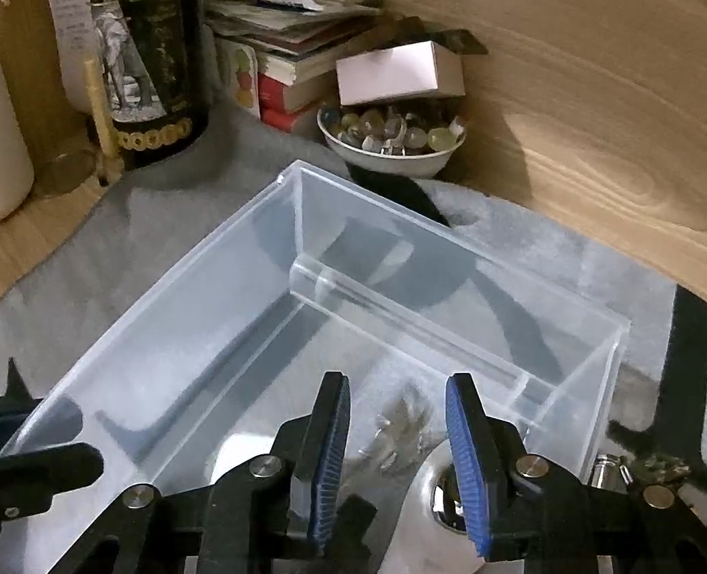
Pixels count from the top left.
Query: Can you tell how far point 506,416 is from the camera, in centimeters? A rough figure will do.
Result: 19 centimeters
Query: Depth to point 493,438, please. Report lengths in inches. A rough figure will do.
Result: 3 inches
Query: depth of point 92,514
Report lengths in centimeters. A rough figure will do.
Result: 15 centimeters
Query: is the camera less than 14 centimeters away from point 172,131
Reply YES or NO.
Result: NO
